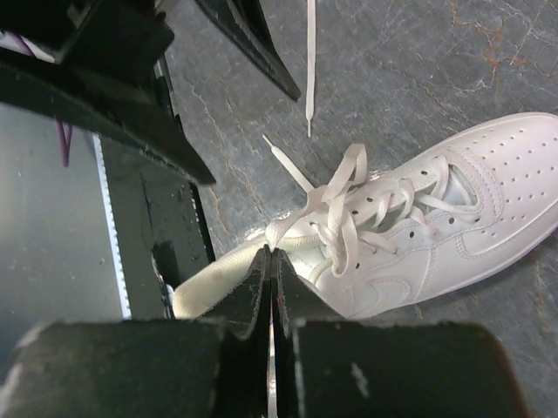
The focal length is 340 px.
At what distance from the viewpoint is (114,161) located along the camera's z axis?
430 millimetres

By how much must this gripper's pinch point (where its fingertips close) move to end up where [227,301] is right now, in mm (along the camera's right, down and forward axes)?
(-11, 3, -59)

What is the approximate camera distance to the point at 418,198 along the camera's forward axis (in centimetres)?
20.6

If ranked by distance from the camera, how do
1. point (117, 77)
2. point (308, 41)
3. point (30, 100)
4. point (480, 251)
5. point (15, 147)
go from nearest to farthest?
1. point (30, 100)
2. point (117, 77)
3. point (480, 251)
4. point (308, 41)
5. point (15, 147)

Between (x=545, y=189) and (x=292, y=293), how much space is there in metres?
0.19

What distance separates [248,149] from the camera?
35.5cm

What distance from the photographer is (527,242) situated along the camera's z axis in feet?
0.71

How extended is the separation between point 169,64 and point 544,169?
0.40 meters

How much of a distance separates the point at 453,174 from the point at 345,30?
204 mm

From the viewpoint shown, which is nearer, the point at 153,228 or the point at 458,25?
the point at 458,25

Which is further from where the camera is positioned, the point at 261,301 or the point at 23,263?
the point at 23,263

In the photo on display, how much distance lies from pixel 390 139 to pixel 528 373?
199mm

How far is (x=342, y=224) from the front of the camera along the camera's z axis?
19.2cm

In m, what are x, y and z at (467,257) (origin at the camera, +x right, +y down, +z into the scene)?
(0.121, 0.030, 0.215)

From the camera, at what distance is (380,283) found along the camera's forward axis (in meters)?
0.21

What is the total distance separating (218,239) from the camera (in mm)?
352

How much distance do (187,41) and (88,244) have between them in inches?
11.07

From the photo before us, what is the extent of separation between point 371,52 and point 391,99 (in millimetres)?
53

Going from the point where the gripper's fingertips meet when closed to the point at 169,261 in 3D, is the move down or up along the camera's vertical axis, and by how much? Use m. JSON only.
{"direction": "down", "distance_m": 0.035}

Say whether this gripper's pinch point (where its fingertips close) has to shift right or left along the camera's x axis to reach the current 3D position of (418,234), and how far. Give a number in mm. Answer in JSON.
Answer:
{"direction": "right", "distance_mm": 87}

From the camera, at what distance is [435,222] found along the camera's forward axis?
203mm

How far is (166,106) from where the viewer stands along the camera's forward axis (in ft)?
1.36

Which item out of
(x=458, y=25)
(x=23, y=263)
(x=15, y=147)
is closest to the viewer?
(x=458, y=25)

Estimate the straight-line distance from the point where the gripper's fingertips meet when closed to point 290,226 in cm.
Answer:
5.2

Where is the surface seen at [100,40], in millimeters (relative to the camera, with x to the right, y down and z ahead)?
(-87, -83, 166)

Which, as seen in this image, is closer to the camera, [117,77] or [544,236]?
[117,77]

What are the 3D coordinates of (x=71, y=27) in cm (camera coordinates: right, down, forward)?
(-9.7, -8.6, 15.8)
